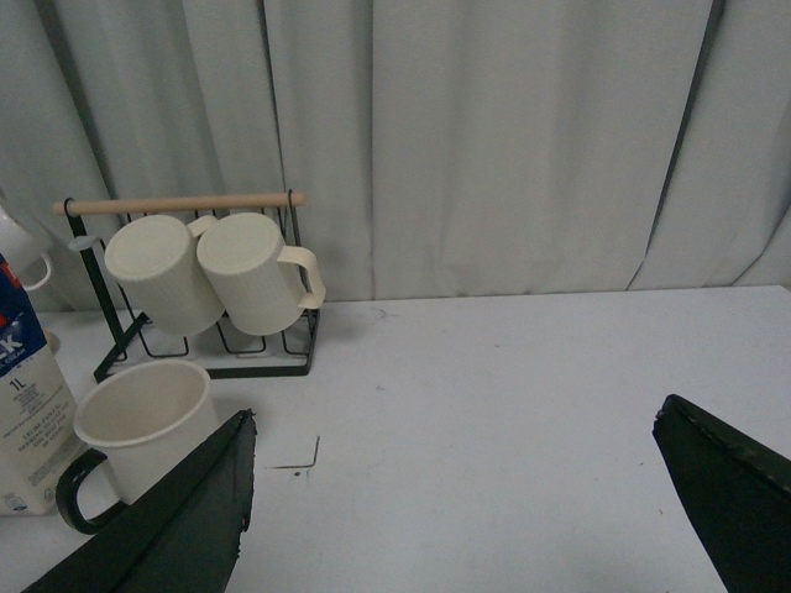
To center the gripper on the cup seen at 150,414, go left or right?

left

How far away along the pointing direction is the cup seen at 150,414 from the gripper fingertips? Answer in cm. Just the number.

23.9

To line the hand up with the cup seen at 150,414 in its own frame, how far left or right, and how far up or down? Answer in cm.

22.0 left, then 22.4 down

